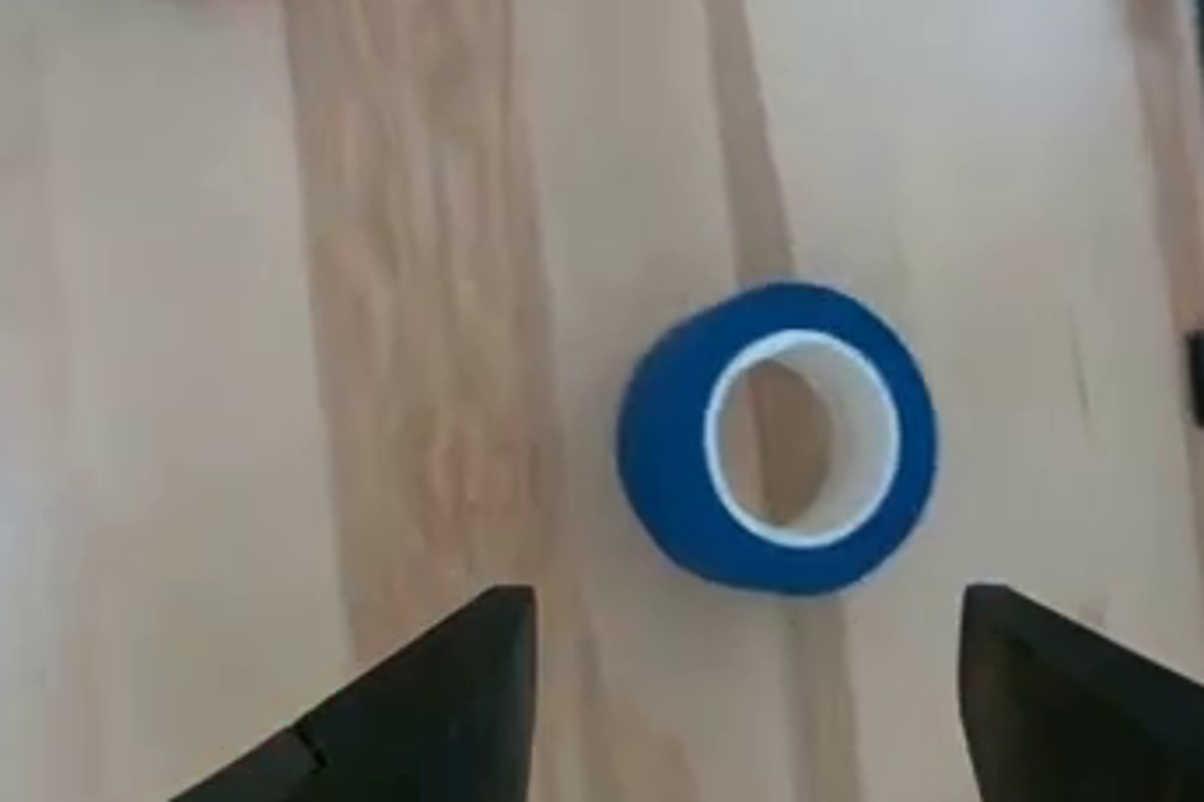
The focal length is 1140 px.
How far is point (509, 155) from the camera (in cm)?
23.2
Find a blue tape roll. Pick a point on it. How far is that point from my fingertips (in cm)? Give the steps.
Where the fingertips would meet: at (757, 634), depth ≈ 11.0 cm
Blue tape roll: at (796, 323), depth ≈ 22.6 cm
Forward = object depth − fingertip depth = 22.6 − 11.0 = 11.6 cm
Right of the fingertips ≈ 1.9 cm
Down from the fingertips ≈ -4.1 cm
Total distance = √(forward² + right² + down²) = √(11.6² + 1.9² + (-4.1)²) = 12.4 cm
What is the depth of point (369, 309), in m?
0.221
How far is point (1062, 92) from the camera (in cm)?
28.3
